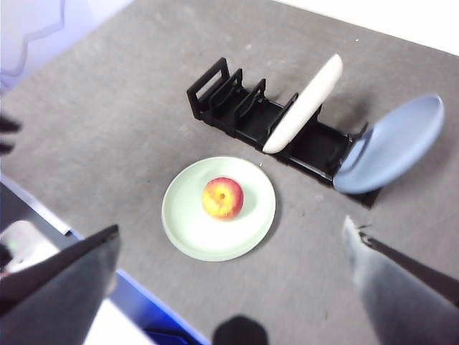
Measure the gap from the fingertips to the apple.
roughly 39.5 cm

